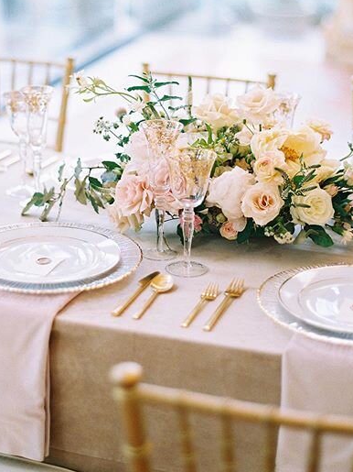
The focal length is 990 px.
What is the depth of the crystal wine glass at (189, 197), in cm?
166.4
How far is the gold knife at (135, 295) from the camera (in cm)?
166.1
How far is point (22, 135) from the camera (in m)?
2.088
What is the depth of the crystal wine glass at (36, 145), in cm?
209.6
